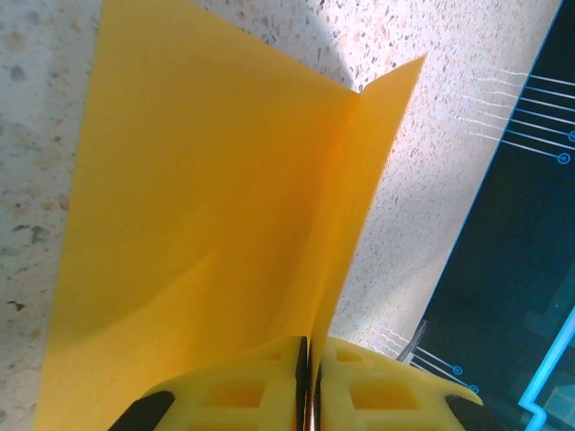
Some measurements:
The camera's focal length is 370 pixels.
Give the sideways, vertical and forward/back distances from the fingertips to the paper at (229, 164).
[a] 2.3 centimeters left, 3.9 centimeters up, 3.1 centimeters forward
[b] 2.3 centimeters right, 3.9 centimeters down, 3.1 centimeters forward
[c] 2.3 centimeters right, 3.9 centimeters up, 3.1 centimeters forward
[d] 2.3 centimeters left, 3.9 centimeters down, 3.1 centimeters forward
a
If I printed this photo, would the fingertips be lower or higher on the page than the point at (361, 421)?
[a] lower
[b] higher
b
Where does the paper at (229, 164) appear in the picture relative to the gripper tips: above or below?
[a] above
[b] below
a
